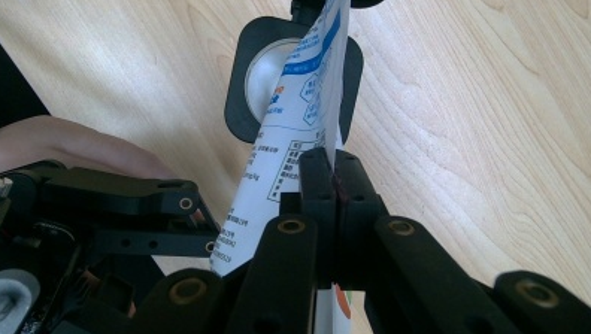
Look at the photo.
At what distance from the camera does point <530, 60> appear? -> 27.5 centimeters
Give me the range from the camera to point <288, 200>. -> 9.3 centimeters
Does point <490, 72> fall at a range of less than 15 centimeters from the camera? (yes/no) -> no
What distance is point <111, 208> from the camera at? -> 12.1 centimeters
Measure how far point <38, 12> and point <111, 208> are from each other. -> 23.0 centimeters
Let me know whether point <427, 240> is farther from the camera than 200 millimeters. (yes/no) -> no
